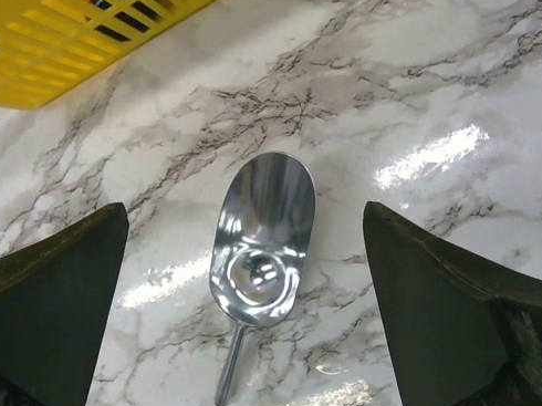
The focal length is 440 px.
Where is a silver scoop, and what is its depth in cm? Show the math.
Location: (266, 219)
Opposite edges: (210, 271), (297, 290)
Size in the image = √((297 − 210)² + (290 − 271)²) = 89 px
True size ≈ 5.6 cm
Depth = focal length × true size ÷ size in the image = 440 × 5.6 ÷ 89 = 27.7 cm
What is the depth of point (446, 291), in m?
0.085
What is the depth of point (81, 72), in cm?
36.1
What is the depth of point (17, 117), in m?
0.400
